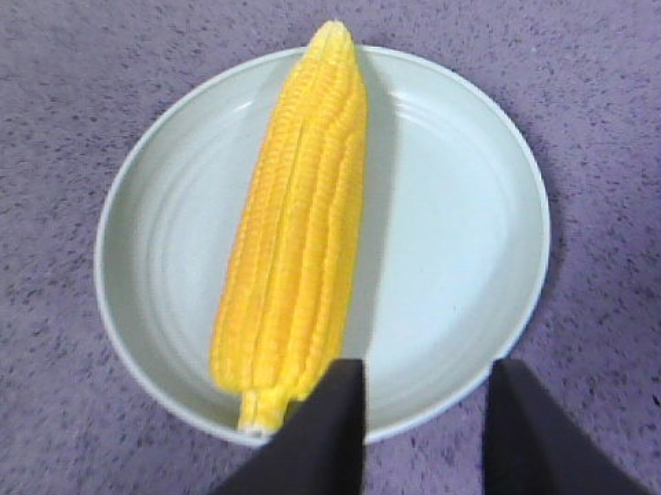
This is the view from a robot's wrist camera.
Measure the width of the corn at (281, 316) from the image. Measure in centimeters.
5 cm
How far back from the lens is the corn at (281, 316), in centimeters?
25 cm
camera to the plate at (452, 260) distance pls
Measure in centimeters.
31 cm
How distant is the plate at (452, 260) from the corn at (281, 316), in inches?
3 in
